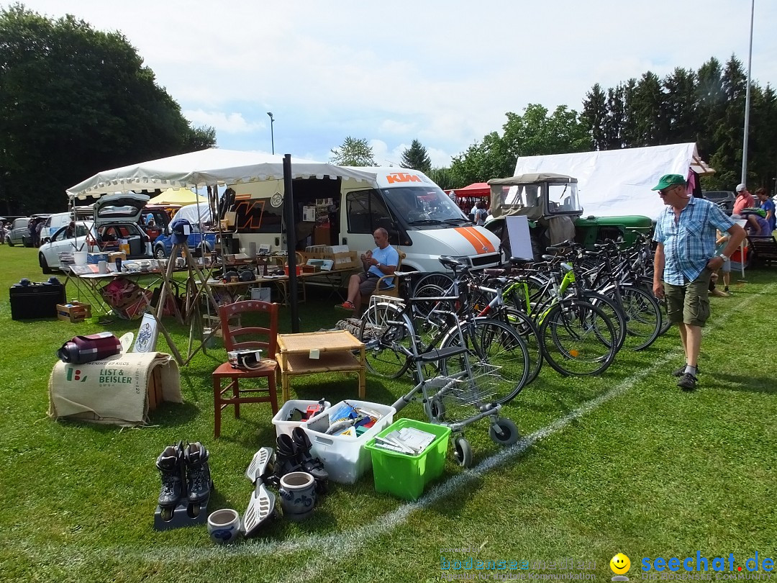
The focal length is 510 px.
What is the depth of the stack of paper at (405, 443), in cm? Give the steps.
Endpoints: (375, 436), (425, 448)
Actual size ≈ 32.5 cm
Size in the image = sqrt((425 - 375)^2 + (448 - 436)^2) = 51 px
Depth = focal length * actual size / size in the image = 510 * 32.5 / 51 = 325.0 cm
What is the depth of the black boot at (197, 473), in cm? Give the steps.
Endpoints: (195, 442), (200, 503)
Actual size ≈ 37.2 cm
Size in the image = sqrt((200 - 195)^2 + (503 - 442)^2) = 61 px
Depth = focal length * actual size / size in the image = 510 * 37.2 / 61 = 311.0 cm
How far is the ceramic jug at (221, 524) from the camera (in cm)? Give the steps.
Endpoints: (223, 508), (223, 543)
Actual size ≈ 18.7 cm
Size in the image = 543 - 508 = 35 px
Depth = focal length * actual size / size in the image = 510 * 18.7 / 35 = 272.5 cm
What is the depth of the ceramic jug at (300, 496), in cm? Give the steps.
Endpoints: (297, 471), (297, 520)
Actual size ≈ 27.7 cm
Size in the image = 520 - 471 = 49 px
Depth = focal length * actual size / size in the image = 510 * 27.7 / 49 = 288.3 cm
